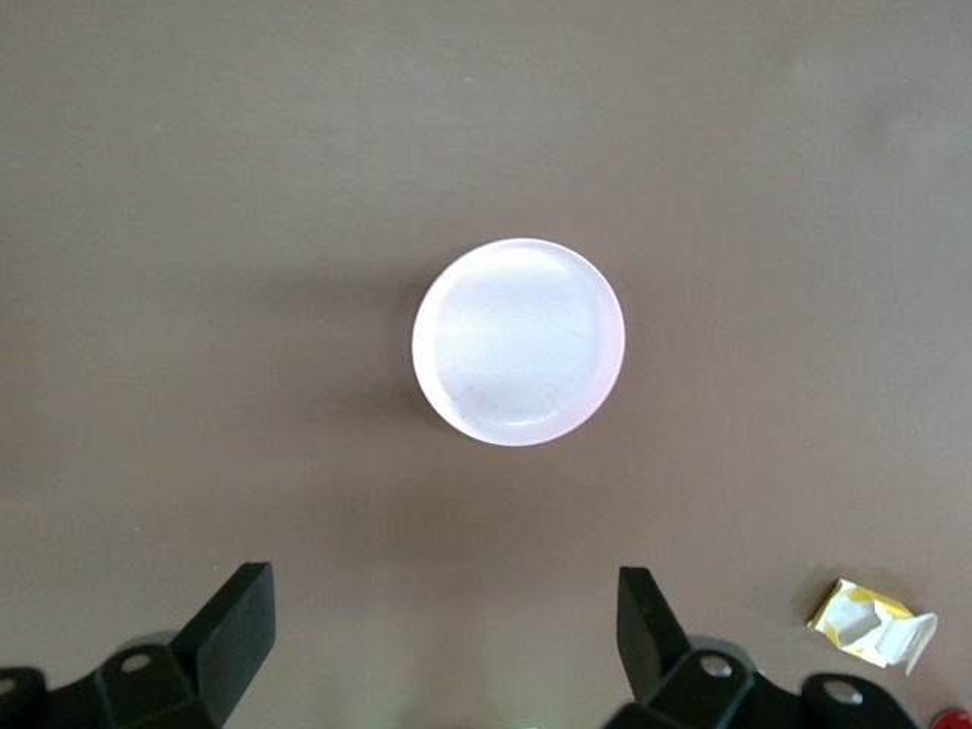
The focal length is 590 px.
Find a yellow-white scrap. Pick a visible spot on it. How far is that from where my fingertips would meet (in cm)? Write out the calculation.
Where the fingertips would meet: pixel (450, 581), depth ≈ 16.4 cm
Yellow-white scrap: pixel (869, 620), depth ≈ 64.7 cm
Ahead = object depth − fingertip depth = 64.7 − 16.4 = 48.3 cm
Right of the fingertips ≈ 43.3 cm
Down from the fingertips ≈ 22.2 cm
Straight-line distance = √(ahead² + right² + down²) = √(48.3² + 43.3² + 22.2²) = 68.6 cm
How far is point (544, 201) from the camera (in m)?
0.495
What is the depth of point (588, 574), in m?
0.608
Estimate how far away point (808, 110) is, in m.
0.498
